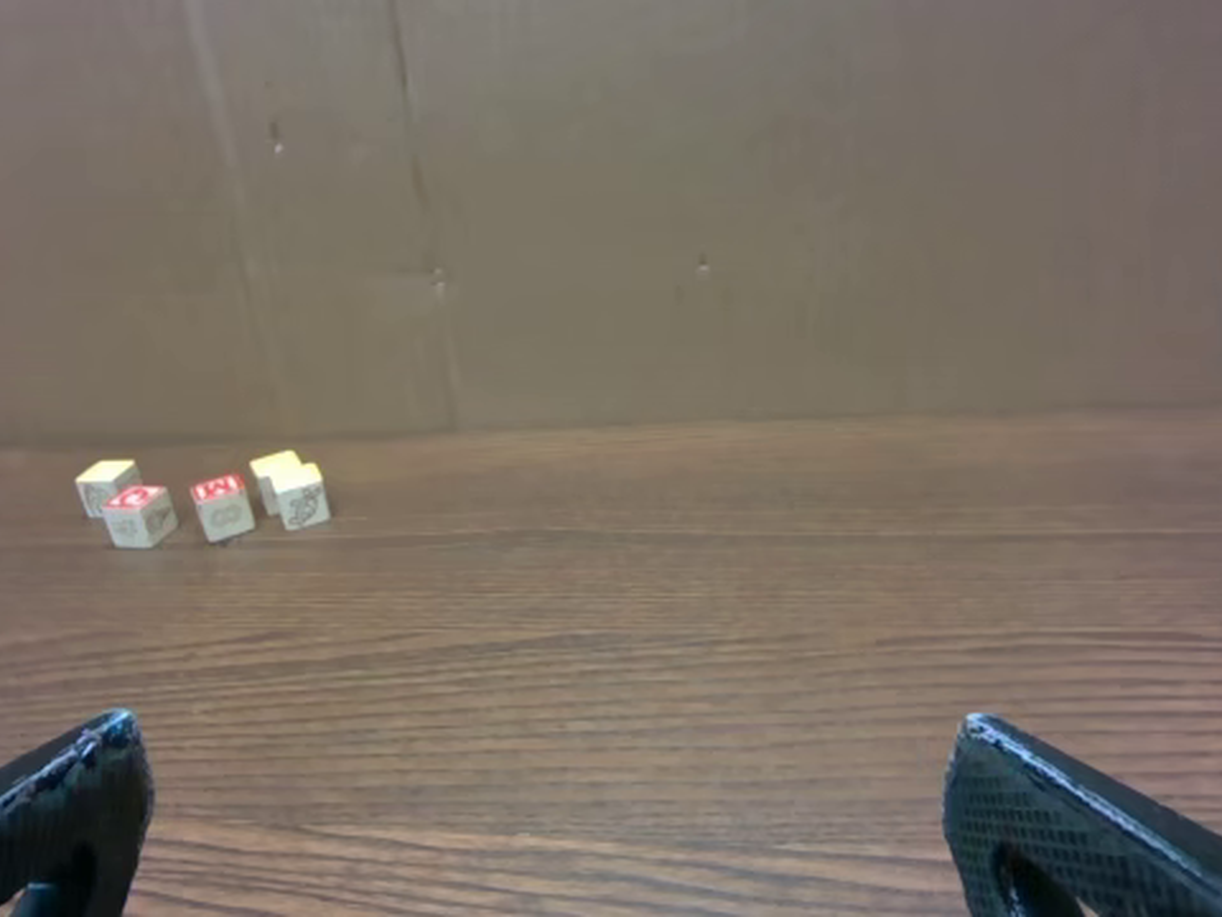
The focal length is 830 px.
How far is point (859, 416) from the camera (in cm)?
59.6
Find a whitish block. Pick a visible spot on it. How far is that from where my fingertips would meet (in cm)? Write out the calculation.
Where the fingertips would meet: pixel (541, 758), depth: about 9.5 cm
Whitish block: pixel (110, 475), depth: about 56.3 cm
Ahead = object depth - fingertip depth = 56.3 - 9.5 = 46.8 cm
Right of the fingertips: about -29.6 cm
Down from the fingertips: about -2.1 cm
Total distance = sqrt(ahead^2 + right^2 + down^2) = sqrt(46.8^2 + (-29.6)^2 + (-2.1)^2) = 55.4 cm
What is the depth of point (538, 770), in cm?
33.3
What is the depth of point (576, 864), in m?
0.29
